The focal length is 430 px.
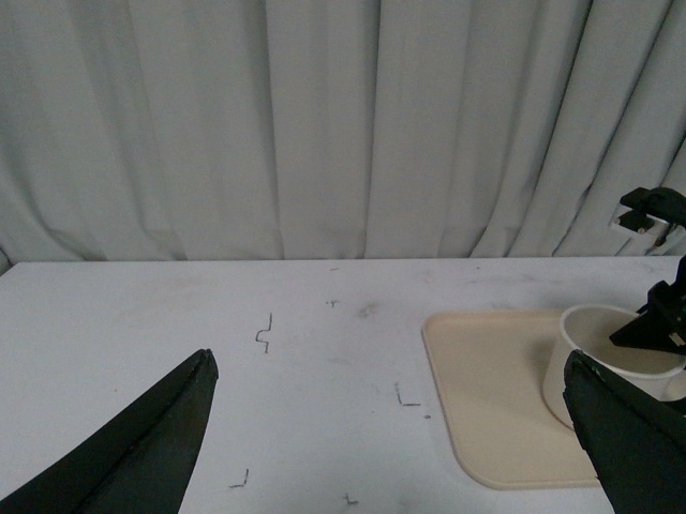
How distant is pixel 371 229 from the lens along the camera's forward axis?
1.950 feet

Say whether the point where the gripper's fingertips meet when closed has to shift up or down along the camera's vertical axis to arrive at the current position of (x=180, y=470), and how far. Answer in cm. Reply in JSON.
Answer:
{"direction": "down", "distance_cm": 2.0}

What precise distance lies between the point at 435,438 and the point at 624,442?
319mm

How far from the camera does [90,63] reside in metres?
0.456

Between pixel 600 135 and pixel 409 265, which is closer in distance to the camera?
pixel 600 135

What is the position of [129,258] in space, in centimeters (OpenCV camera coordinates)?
(-31.5, -0.7, 62.8)

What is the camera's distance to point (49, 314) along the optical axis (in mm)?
534

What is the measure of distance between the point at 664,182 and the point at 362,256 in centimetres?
42.1

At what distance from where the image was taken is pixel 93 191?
545 mm

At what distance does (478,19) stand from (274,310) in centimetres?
40.2

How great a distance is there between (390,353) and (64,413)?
1.070 feet

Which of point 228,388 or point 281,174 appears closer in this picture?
point 228,388

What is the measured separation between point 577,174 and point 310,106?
0.351m

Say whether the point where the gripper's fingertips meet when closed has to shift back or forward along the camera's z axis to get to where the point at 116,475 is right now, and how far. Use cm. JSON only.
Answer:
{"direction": "back", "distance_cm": 3.8}

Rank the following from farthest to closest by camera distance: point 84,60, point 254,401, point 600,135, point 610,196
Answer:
point 610,196 > point 600,135 > point 84,60 > point 254,401

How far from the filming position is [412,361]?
45.9 cm

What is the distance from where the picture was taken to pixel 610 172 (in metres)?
0.547

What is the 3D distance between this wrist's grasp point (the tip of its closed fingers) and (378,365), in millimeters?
365

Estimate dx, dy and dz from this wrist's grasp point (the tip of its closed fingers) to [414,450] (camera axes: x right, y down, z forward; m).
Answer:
(0.053, 0.139, 0.264)

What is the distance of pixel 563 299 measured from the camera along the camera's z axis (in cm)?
55.6

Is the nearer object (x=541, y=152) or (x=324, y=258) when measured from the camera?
(x=541, y=152)

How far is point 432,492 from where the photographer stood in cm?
33.4

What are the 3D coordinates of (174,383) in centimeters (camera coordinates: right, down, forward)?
(-3.3, 2.4, 8.4)

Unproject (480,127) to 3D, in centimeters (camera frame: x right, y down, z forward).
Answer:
(16.9, -16.5, 52.0)

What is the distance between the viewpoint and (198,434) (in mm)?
92

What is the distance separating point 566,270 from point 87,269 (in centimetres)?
70.3

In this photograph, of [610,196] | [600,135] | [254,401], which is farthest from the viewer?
[610,196]
